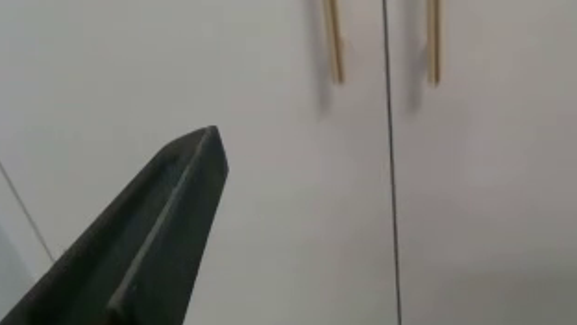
From the look of it, point <280, 165> is 587 mm from the camera.
The z-distance from the camera to point <474, 119> is 516 mm.
Point <69, 109> is farther from the camera than point <326, 36> by 94 mm.
The distance between the camera and point <415, 61> comes out to 492 mm.
Relative to the camera, point <272, 157> is deeper than point <354, 12> by 107 mm.
Point <415, 61> and point <354, 12> are 66 mm apart.
